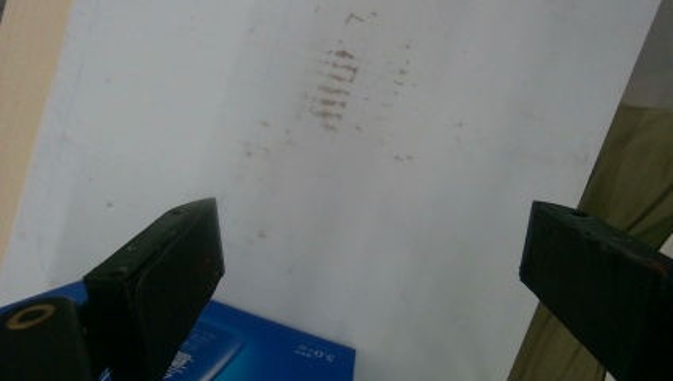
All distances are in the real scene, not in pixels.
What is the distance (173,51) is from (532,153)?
13.31 inches

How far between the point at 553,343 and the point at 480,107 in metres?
0.301

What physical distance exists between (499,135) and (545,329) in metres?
0.261

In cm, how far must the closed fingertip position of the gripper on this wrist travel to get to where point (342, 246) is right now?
20.7

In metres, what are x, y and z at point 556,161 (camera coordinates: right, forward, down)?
(0.191, 0.298, -0.026)

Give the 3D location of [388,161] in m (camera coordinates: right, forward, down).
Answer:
(0.046, 0.309, -0.027)

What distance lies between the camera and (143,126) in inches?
12.85

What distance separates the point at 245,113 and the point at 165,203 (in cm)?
11.6

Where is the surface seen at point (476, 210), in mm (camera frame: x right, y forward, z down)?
(124, 305, 17)

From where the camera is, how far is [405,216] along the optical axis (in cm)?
31.0

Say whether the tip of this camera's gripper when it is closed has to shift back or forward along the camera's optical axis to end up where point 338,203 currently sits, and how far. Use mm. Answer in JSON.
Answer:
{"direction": "forward", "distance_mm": 201}

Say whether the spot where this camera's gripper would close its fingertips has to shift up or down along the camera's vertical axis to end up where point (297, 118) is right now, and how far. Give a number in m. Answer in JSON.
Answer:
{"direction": "up", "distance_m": 0.074}

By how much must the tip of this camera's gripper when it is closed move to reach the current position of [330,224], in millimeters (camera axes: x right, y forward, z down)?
(-15, 202, 23)

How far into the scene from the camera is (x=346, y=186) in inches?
12.32

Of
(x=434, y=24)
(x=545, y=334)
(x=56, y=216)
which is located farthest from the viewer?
(x=545, y=334)

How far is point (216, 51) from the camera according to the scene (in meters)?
0.317

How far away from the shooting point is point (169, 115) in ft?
1.062

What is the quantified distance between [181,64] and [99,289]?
0.312 meters

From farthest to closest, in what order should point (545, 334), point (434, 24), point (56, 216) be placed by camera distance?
point (545, 334)
point (56, 216)
point (434, 24)

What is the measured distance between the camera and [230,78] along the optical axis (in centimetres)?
31.7

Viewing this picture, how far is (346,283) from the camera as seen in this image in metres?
0.317

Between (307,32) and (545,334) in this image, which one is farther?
(545,334)

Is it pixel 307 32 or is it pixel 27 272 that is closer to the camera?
pixel 307 32

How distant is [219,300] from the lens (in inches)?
12.95

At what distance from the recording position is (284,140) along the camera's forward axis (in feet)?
1.035

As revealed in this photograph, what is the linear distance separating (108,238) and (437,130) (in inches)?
12.99

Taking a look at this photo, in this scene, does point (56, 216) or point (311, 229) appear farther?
point (56, 216)
